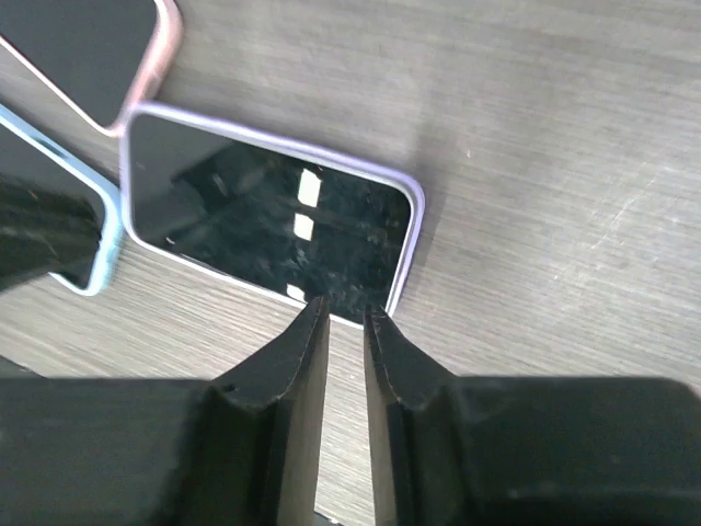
1. If this image were shown on a transparent display and viewed from its back, is the pink-cased phone at 164,43 to the left or right of the blue-rimmed phone at 33,159?
(A) right
(B) left
(B)
2. Poking the pink-cased phone at 164,43 so it moves toward the image's vertical centre line: left or right side?
(A) left
(B) right
(A)
3. A caption banner slides in from one edge of the photo. From which edge, bottom or top, must it come to cover the blue-rimmed phone at 33,159 before the pink-cased phone at 164,43?
(A) top
(B) bottom
(B)
